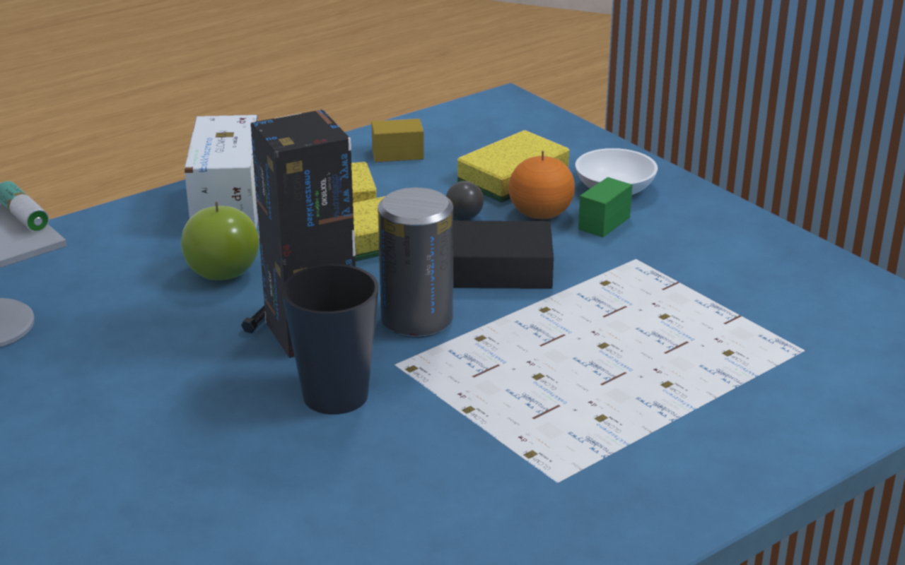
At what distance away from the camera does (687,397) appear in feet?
3.951

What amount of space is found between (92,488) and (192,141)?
1.536 ft

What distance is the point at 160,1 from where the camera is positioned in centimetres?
443.0

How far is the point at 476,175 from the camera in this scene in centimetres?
152.3

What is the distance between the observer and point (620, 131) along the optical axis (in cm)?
192.5

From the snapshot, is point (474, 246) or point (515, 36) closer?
point (474, 246)

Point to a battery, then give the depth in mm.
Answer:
[22,207], 1241 mm

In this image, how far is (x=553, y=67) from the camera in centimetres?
397.0

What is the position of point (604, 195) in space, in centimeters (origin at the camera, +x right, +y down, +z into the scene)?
(15.4, -8.8, 144.1)

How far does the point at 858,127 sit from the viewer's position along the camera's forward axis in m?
1.590

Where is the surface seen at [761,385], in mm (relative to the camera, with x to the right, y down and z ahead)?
(264, 88, 1220)

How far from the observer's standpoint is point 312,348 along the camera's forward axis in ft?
3.756

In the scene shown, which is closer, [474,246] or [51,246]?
[51,246]

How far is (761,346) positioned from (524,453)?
0.268 meters

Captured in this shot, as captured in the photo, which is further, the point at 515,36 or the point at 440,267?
the point at 515,36

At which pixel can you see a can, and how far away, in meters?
(416, 261), 1.240 meters

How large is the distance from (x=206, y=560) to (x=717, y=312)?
21.32 inches

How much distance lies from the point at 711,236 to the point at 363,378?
0.449 m

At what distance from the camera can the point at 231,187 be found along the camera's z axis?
4.649 feet
